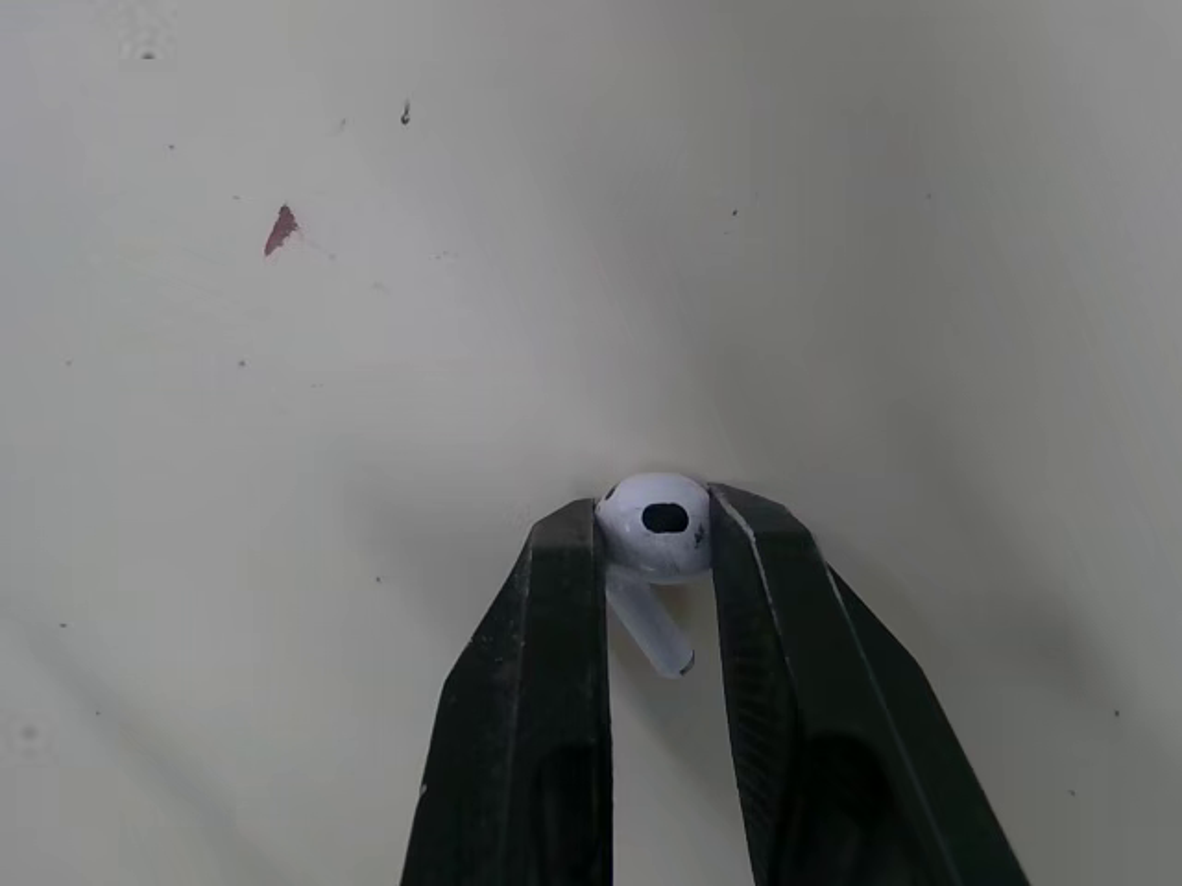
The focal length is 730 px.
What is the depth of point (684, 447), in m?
0.103
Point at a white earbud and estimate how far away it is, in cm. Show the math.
Location: (654, 517)
Opposite edges: (651, 474), (658, 672)
Apparent size = sqrt((658 - 651)^2 + (672 - 474)^2) = 198 px
True size ≈ 2.7 cm
Distance from the camera = focal length * true size / apparent size = 730 * 2.7 / 198 = 10.0 cm
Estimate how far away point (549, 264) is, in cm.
9.8
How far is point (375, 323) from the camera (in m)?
0.101
